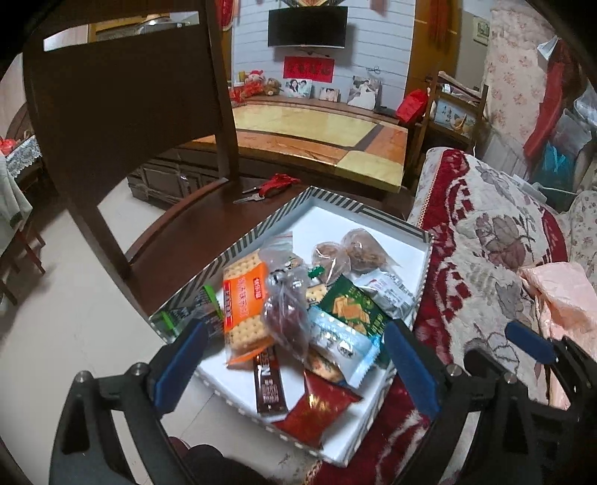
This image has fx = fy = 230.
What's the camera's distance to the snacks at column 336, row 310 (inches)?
8.1 in.
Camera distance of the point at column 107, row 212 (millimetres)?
1094 mm.
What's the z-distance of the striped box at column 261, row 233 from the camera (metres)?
0.313 m.
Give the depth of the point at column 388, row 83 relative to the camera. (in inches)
52.2 in.
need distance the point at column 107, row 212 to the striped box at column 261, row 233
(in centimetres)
143.5 cm.
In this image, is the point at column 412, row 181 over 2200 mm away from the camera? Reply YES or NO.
NO.
